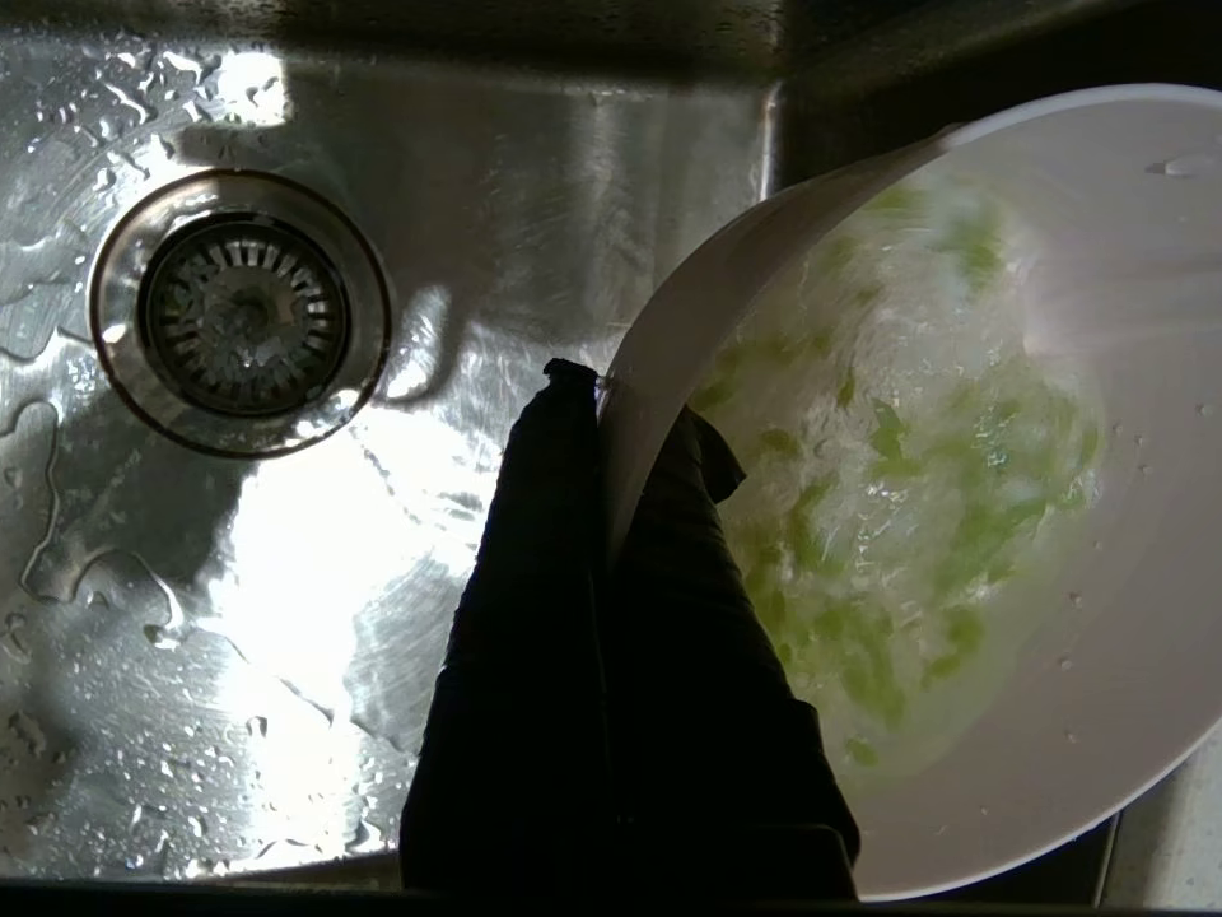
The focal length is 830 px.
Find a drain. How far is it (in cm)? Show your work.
Position in the image: (237, 278)
Opposite edges: (92, 313), (386, 313)
Size in pixels = 386 - 92 = 294 px
Real size ≈ 11.3 cm
Distance from the camera = focal length * real size / size in pixels = 830 * 11.3 / 294 = 31.9 cm
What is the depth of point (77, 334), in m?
0.32
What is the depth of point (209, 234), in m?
0.32
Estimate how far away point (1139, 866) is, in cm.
23.7
